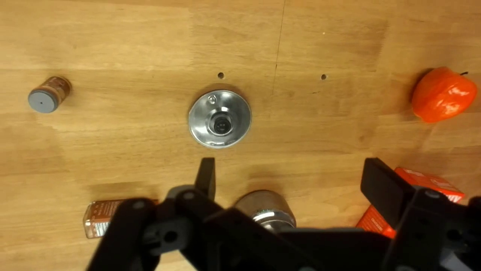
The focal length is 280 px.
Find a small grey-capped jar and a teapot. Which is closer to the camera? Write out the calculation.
Small grey-capped jar: at (50, 94), depth ≈ 30.2 cm
Teapot: at (267, 209), depth ≈ 46.0 cm
Compare the depths: 30.2 < 46.0
Answer: small grey-capped jar
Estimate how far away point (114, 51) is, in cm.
34.3
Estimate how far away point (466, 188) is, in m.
0.65
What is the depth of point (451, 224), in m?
0.11
